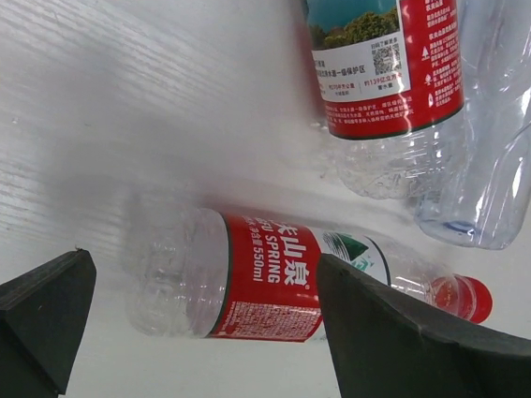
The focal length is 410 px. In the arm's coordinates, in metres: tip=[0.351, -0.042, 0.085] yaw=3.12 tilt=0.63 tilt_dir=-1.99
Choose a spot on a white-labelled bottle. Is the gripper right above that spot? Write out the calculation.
White-labelled bottle: at (523, 21)
Spot straight below the gripper: (185, 228)
Gap right in the image ≈ 0.167 m
Gap up in the image ≈ 0.091 m
Image right, in the arm's axes = (cos(yaw), sin(yaw)) = (cos(3.12), sin(3.12)) = (-1.000, 0.022)
Image up, in the arm's axes = (-sin(yaw), cos(yaw)) = (-0.022, -1.000)
Move = gap right × image right + gap up × image up = 0.167 × (-1.000, 0.022) + 0.091 × (-0.022, -1.000) = (-0.169, -0.087) m
Target = tip + move = (0.351, -0.042) + (-0.169, -0.087) = (0.182, -0.129) m
Distance to move = √((-0.169)² + (-0.087)²) = 0.190 m
Lined up (within 0.02 m)? 0.190 ≥ 0.02, so no
